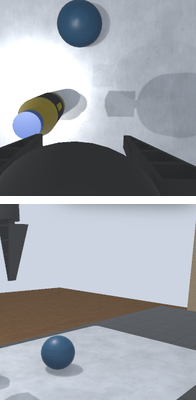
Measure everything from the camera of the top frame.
- How far must you still advance to be level with the ball? [cm] Just the number.
= 12.6
- Would the tool's pointing direction hit within 2 cm of the bottle? Write 1 for yes and 0 for no.
= 0
- What's the camera's distance to the bottle? [cm] Just the number.
= 22.0
- which direction should the robot hand go, and how much, to face the ball straight on
[cm]
= 0.8 to the left; 11.3 up
